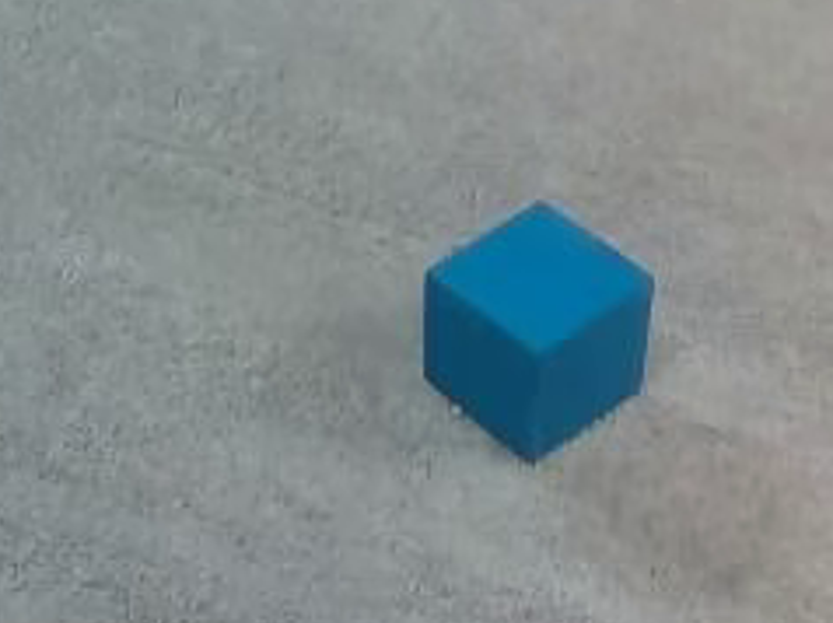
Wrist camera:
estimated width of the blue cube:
6 centimetres
